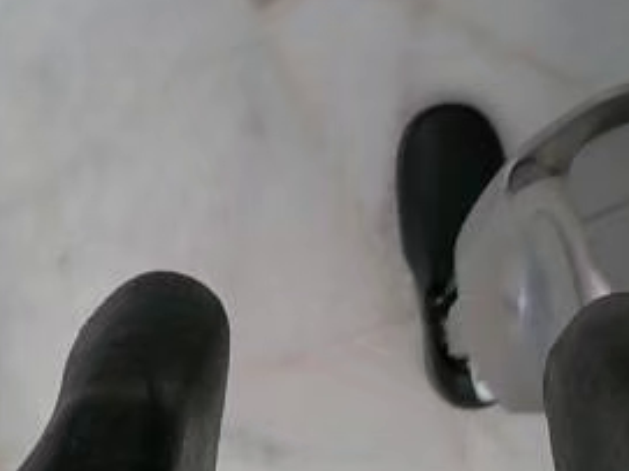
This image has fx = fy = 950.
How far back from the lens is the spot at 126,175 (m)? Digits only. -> 0.627
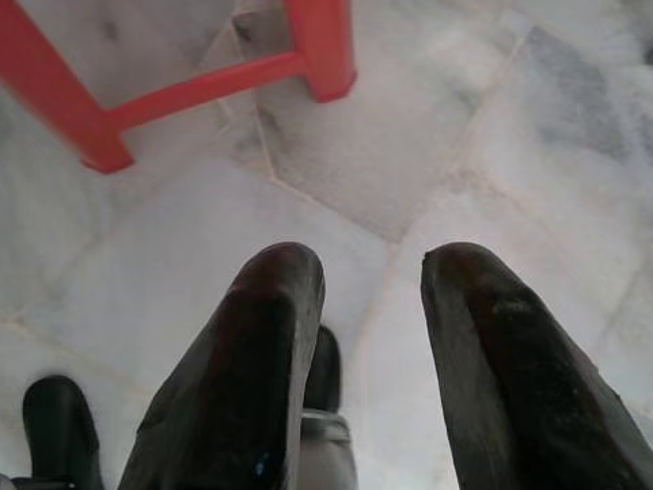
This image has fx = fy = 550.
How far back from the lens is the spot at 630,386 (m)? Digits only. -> 0.672
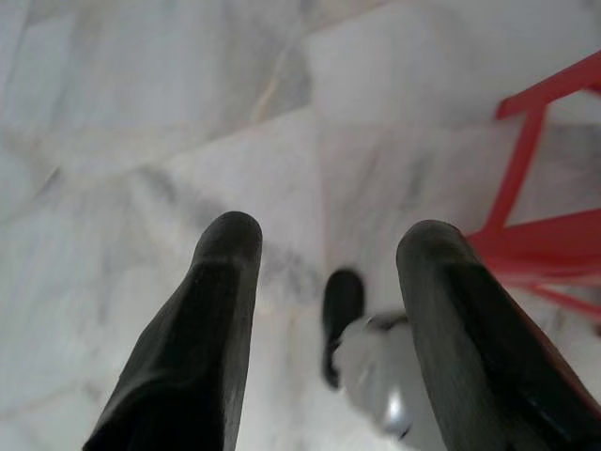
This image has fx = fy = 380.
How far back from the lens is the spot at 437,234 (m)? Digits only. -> 0.094
